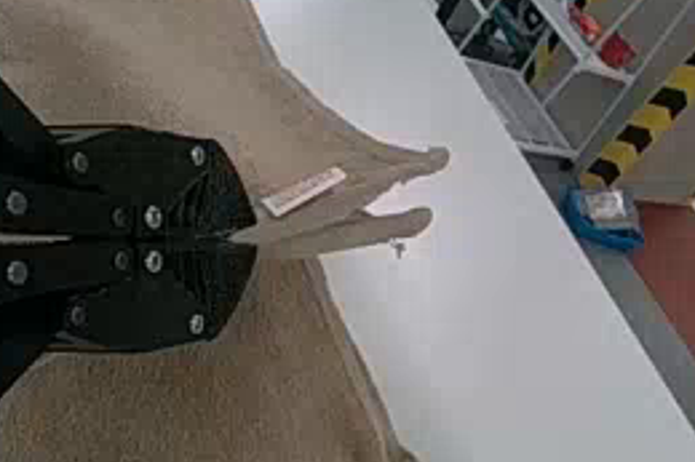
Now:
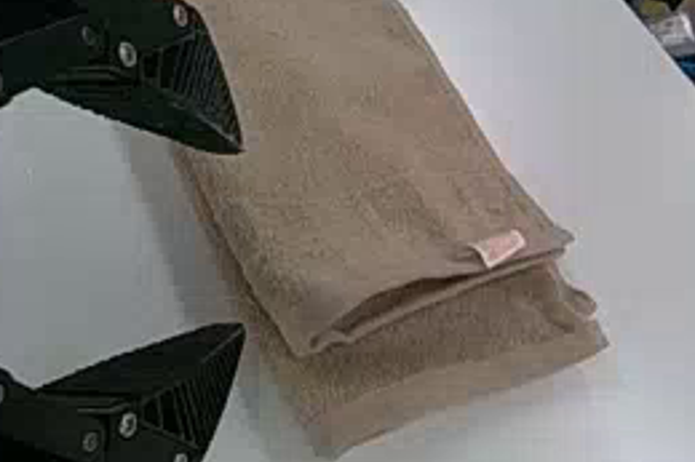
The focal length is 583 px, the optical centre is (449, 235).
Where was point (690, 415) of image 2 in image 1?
out of view
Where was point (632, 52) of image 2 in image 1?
[566, 283]
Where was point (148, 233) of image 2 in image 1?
out of view
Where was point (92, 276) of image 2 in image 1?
out of view
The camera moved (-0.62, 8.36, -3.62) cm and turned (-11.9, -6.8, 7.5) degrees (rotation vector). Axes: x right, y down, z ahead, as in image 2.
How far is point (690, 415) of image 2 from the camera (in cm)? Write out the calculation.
Match in image 1: out of view, so can't triangulate
Estimated depth ≈ 31.3 cm
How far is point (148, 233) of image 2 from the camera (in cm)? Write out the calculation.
Match in image 1: out of view, so can't triangulate
Estimated depth ≈ 26.5 cm
